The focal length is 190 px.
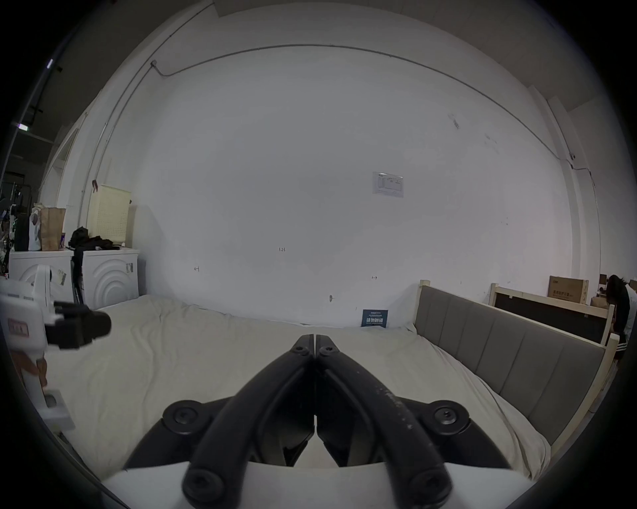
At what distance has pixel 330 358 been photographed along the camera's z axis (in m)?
0.08

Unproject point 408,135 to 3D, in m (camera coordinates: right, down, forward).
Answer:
(0.695, -0.924, 1.159)

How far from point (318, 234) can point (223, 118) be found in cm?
126.9

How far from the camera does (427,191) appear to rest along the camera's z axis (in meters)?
1.17

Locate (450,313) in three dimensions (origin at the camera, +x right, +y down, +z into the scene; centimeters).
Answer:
(62.9, 28.2, 73.2)

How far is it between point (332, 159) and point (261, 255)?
797mm

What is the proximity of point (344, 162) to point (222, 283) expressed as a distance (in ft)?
3.82

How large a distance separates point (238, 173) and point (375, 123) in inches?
42.51

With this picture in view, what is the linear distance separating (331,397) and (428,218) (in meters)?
1.38

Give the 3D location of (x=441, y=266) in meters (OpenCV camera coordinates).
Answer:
(0.885, 0.083, 1.172)

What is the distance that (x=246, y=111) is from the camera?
1.15m

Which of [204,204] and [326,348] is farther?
[204,204]

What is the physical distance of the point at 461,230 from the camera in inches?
45.99

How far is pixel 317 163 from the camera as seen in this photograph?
3.826 feet

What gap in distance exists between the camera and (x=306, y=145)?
1.16 meters

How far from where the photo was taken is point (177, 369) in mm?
454

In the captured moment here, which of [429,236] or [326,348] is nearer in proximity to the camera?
[326,348]

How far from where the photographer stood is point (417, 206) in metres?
1.17

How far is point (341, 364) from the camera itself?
0.07 m

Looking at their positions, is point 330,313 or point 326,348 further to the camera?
point 330,313

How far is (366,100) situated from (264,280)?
158.6 centimetres
